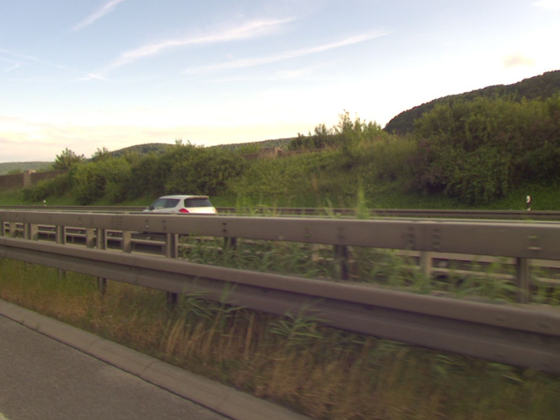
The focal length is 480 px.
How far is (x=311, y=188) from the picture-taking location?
3295 cm

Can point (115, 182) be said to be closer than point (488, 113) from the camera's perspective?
No

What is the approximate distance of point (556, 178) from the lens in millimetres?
22096

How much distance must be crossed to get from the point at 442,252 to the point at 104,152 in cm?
7086

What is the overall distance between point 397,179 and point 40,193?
177ft

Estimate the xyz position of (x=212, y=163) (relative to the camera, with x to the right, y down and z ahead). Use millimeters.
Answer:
(-5534, -3724, 39481)

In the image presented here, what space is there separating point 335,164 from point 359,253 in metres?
30.9

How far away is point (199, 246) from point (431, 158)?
20772 mm

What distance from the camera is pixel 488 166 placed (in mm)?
22861

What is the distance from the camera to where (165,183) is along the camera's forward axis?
1703 inches

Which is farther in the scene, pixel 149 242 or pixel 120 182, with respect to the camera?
pixel 120 182

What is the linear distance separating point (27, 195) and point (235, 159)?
4211cm

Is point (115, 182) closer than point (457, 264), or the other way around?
point (457, 264)

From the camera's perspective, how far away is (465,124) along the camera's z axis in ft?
87.7

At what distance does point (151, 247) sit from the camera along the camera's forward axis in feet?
25.7

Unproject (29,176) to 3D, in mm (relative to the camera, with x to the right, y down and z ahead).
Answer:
(-40146, -5307, 78485)

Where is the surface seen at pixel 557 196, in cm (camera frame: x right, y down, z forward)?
(1281, -59, 2167)

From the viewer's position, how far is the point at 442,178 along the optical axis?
81.3 feet

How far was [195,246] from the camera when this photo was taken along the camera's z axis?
7.09 metres

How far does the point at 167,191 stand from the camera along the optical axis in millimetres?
40722

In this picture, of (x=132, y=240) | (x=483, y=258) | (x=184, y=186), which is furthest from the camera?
(x=184, y=186)

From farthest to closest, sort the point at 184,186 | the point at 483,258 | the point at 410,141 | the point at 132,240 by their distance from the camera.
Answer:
the point at 184,186
the point at 410,141
the point at 132,240
the point at 483,258

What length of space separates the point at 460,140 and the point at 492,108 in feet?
8.95
